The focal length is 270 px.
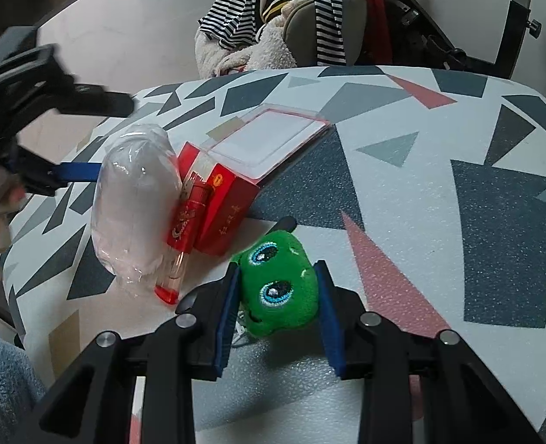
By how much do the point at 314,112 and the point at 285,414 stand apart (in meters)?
0.29

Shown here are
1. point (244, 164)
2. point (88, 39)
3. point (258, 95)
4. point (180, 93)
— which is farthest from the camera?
point (88, 39)

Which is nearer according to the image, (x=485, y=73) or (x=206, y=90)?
(x=206, y=90)

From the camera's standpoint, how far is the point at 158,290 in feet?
0.55

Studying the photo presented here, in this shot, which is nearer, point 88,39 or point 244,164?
point 244,164

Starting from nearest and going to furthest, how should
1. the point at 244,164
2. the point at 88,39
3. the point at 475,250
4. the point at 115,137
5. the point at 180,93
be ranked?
the point at 475,250
the point at 244,164
the point at 115,137
the point at 180,93
the point at 88,39

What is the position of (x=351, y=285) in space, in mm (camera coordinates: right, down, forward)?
(44, 37, 145)

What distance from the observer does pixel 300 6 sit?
46.9 centimetres

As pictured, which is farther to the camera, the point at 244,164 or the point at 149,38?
the point at 149,38

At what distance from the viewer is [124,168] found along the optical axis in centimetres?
13.0

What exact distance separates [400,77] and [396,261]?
1.015ft

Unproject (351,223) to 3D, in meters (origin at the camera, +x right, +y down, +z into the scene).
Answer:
(0.052, 0.001, 0.174)

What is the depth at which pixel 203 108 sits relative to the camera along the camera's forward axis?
0.40 m

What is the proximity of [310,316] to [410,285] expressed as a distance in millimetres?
69

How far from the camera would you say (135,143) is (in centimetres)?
13.7

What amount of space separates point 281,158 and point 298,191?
41mm

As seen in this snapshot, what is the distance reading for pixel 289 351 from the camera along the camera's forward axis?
5.08 inches

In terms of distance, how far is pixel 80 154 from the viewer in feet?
1.48

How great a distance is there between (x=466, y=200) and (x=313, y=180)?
0.404 ft

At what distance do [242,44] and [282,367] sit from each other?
91.0 centimetres

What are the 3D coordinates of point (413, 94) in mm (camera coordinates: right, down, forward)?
(177, -157, 275)

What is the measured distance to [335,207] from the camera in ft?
0.61

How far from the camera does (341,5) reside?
498 mm
